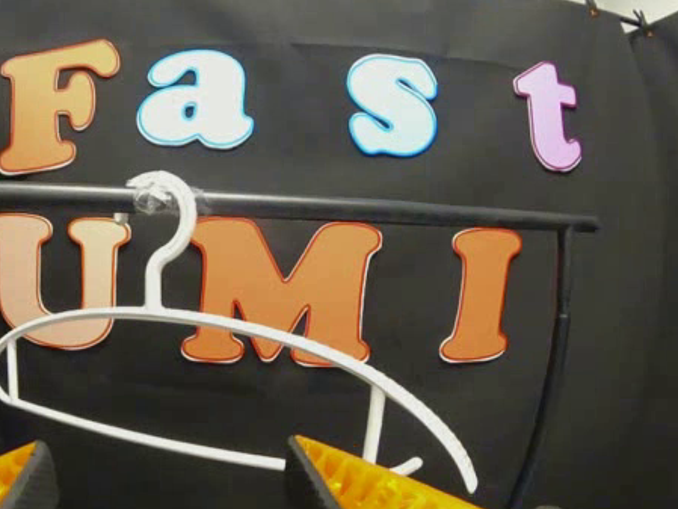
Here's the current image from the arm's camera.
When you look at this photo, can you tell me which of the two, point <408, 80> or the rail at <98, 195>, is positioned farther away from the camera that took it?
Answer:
Point <408, 80>.
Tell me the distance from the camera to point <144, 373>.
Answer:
35.2 in.
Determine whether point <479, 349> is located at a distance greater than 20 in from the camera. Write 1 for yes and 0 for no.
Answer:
1
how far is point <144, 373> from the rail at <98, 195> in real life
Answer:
28.9 in.
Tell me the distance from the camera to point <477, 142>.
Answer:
39.5 in.
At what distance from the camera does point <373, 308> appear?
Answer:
37.4 in.
